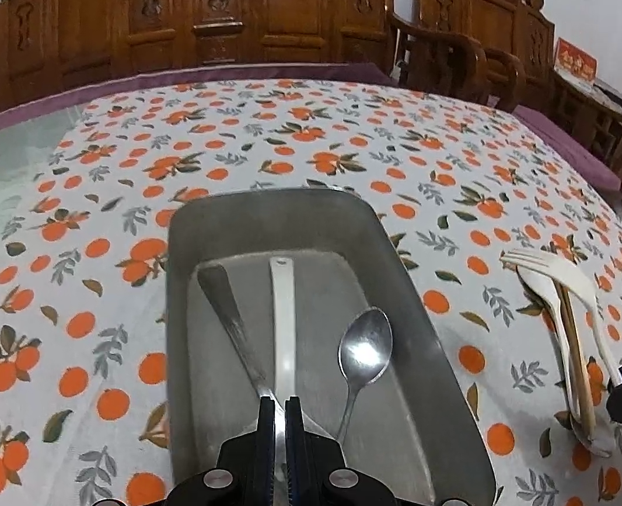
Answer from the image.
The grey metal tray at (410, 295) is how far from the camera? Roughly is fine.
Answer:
7 inches
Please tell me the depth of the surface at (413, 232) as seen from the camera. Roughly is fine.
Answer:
12 inches
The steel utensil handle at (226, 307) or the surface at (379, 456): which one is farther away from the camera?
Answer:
the steel utensil handle at (226, 307)
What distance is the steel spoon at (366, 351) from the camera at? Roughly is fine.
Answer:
7 inches
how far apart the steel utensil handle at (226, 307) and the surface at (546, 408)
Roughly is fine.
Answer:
9 inches
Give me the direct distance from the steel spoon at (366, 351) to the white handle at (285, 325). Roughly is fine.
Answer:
2 inches
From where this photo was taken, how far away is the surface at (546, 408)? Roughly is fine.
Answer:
7 inches
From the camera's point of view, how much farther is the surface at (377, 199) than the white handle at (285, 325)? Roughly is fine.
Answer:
5 inches
